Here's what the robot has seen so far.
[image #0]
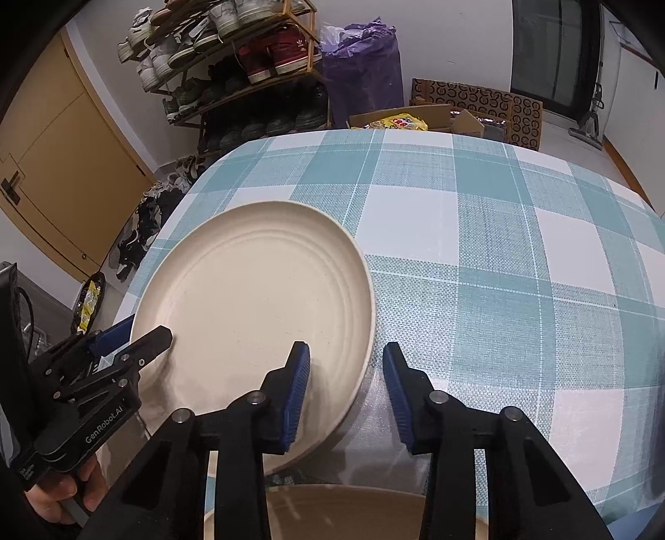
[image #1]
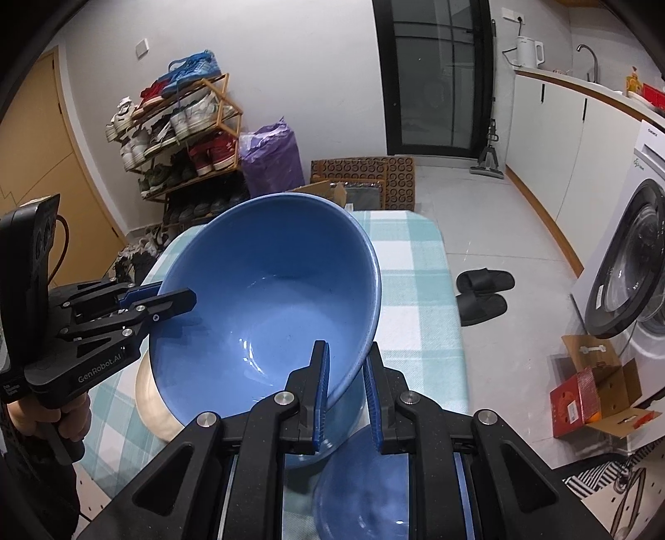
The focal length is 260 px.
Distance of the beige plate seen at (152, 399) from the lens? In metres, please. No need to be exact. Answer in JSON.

{"estimate_m": 0.28}

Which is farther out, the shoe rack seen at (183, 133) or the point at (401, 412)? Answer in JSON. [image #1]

{"estimate": "shoe rack seen at (183, 133)"}

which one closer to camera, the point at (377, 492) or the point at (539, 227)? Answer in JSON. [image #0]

{"estimate": "point at (377, 492)"}

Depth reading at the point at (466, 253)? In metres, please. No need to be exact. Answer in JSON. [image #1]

{"estimate_m": 1.05}

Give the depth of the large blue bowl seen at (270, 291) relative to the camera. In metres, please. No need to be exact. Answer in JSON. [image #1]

{"estimate_m": 0.22}

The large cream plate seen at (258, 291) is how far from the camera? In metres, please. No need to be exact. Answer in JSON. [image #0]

{"estimate_m": 0.18}

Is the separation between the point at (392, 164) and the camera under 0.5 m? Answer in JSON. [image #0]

{"estimate": true}

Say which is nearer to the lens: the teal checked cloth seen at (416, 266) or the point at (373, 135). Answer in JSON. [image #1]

{"estimate": "teal checked cloth seen at (416, 266)"}

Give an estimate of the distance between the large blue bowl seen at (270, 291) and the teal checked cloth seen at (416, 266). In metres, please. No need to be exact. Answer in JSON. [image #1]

{"estimate_m": 0.28}

